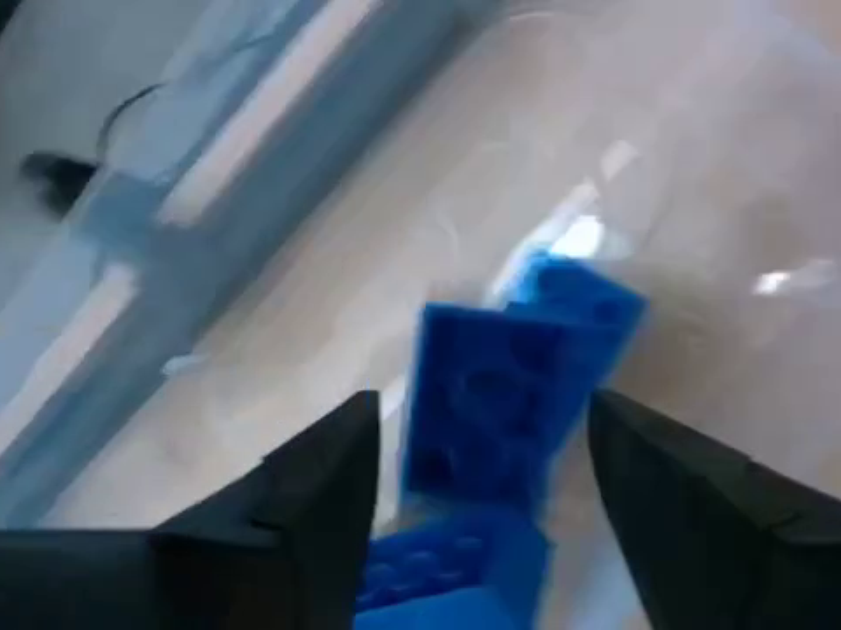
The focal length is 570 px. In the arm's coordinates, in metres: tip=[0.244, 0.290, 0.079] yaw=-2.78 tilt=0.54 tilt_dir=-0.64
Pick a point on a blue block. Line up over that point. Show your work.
Blue block: at (510, 394)
Spot straight below the gripper: (483, 418)
Offset right in the picture ~ 0.005 m
Offset up in the picture ~ 0.005 m
Picture right, in the arm's axes = (cos(yaw), sin(yaw)) = (cos(-2.78), sin(-2.78)) = (-0.935, -0.354)
Picture up, in the arm's axes = (-sin(yaw), cos(yaw)) = (0.354, -0.935)
Move = offset right * picture right + offset up * picture up = 0.005 * (-0.935, -0.354) + 0.005 * (0.354, -0.935) = (-0.003, -0.006) m
Goal = tip + move = (0.244, 0.290) + (-0.003, -0.006) = (0.241, 0.284) m
Length of the move = sqrt((-0.003)**2 + (-0.006)**2) = 0.007 m
Already lined up (within 0.02 m)? 0.007 < 0.02, so yes
